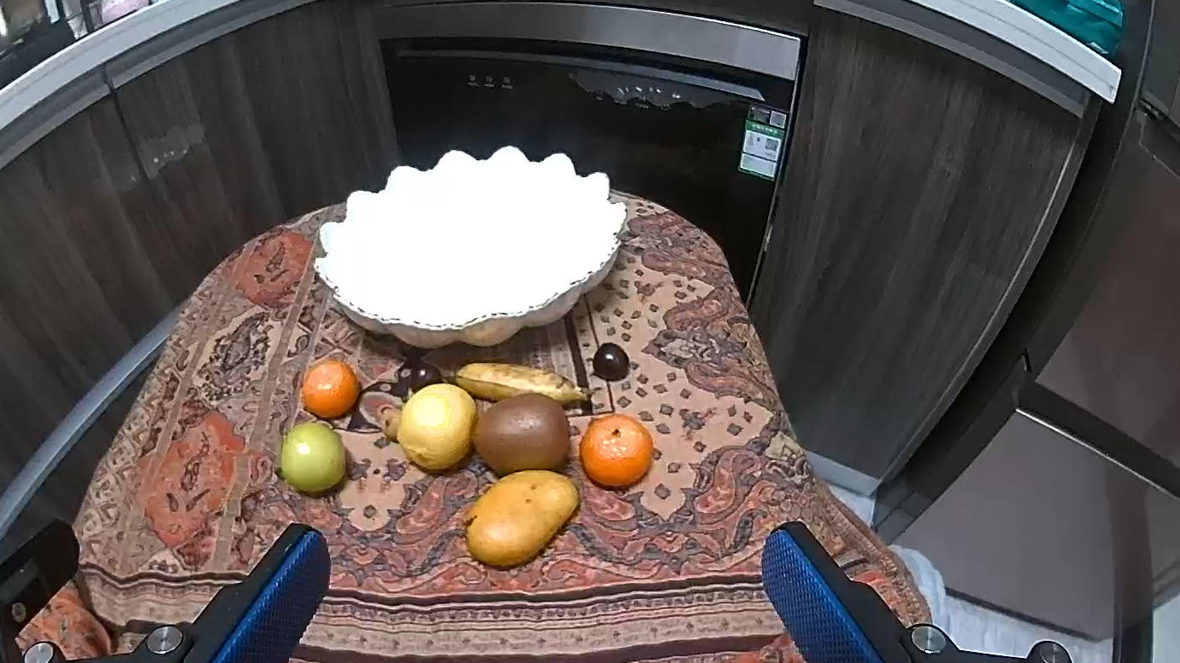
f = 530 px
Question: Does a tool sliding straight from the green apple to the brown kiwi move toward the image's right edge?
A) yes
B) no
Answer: A

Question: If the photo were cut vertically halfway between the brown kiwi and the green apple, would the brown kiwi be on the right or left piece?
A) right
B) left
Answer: A

